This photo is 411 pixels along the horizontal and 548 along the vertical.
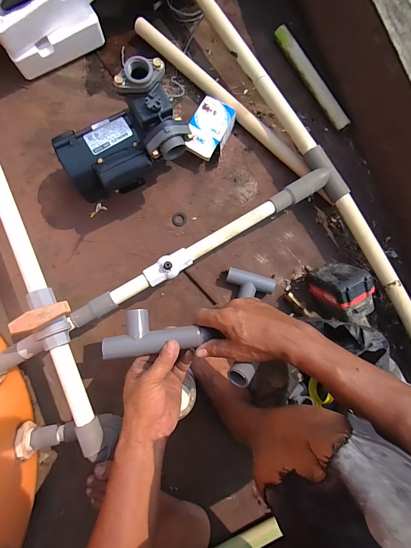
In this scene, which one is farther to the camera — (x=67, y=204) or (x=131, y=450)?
(x=67, y=204)

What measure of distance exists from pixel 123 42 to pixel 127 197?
0.372 m

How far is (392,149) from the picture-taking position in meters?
0.587

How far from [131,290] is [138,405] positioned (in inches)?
8.10

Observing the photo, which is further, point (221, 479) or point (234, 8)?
point (234, 8)

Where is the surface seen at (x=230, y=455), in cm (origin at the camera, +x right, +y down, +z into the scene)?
(5.2, 37.7, 59.8)

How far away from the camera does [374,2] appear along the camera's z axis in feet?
1.697

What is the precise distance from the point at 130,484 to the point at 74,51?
32.61 inches

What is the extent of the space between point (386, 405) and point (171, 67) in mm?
766

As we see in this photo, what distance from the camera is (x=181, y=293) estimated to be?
0.626 m

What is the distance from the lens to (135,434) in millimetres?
365

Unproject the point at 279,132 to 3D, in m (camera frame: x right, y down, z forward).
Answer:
(0.171, -0.326, 0.661)

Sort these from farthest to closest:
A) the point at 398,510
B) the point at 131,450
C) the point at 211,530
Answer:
the point at 211,530, the point at 131,450, the point at 398,510

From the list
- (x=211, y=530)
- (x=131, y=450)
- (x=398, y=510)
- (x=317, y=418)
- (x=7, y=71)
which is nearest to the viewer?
(x=398, y=510)

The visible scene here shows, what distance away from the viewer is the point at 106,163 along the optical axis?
51.5cm

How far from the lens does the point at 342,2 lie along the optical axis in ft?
1.891

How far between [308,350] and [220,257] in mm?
326

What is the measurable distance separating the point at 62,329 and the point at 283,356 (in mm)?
317

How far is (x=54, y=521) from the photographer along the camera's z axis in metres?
0.579

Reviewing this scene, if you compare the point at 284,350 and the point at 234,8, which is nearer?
the point at 284,350

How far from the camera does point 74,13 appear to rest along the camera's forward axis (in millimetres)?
598

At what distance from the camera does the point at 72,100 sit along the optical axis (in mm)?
659

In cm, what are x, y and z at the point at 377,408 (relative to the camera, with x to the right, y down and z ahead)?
(18.9, 14.8, 31.7)
